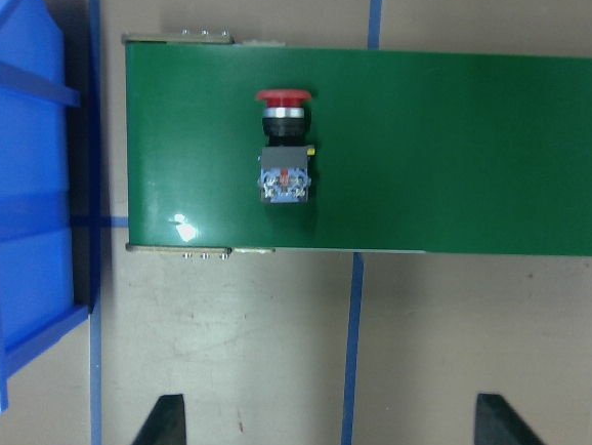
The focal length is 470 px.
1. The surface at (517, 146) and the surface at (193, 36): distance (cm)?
25.1
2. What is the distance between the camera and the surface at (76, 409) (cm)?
44.8
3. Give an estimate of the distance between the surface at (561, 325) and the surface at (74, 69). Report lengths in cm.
49.8
